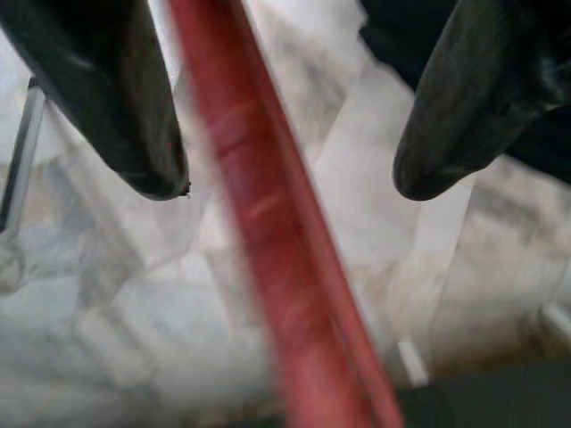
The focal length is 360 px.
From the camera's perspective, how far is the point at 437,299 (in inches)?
36.91

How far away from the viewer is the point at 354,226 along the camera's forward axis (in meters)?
0.83

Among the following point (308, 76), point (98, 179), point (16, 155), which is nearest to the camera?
point (16, 155)

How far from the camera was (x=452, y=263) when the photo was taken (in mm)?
894

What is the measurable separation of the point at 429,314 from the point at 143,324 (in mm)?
760

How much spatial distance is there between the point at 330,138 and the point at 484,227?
1.475ft

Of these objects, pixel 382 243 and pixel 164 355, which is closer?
pixel 382 243

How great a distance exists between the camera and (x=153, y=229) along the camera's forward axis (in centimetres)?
81.4

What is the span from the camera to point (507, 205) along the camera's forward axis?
0.84 m

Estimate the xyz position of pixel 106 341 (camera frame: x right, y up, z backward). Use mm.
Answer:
(-479, -326, -939)

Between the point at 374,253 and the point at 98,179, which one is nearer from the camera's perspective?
the point at 98,179

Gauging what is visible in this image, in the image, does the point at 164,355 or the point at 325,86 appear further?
the point at 164,355

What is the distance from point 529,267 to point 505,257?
0.08 meters

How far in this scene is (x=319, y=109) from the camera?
2.315ft

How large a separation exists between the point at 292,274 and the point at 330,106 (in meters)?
0.67

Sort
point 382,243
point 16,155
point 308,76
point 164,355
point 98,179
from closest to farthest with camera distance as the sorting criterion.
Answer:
point 16,155 < point 308,76 < point 98,179 < point 382,243 < point 164,355

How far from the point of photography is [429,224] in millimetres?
846

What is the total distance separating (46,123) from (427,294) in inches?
37.67

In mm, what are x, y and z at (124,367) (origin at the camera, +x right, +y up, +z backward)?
(-450, -412, -979)

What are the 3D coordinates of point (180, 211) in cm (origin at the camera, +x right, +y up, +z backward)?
(-23.8, 1.7, -79.8)

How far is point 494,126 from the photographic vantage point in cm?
6.4

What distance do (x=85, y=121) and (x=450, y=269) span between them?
3.150 feet

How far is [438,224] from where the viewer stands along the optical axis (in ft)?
2.78
